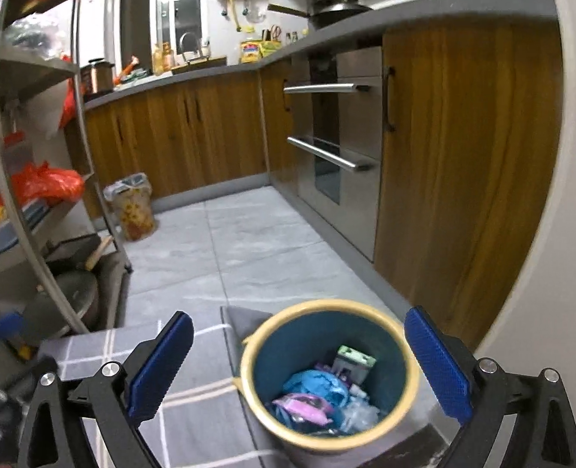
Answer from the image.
point <286, 267> vs point <132, 142> nearer camera = point <286, 267>
distance from point <312, 404> to point <367, 205> = 532 mm
true distance point <235, 35> to point <277, 325> = 2106 mm
far object point <235, 35> vs point <277, 325> = point <235, 35>
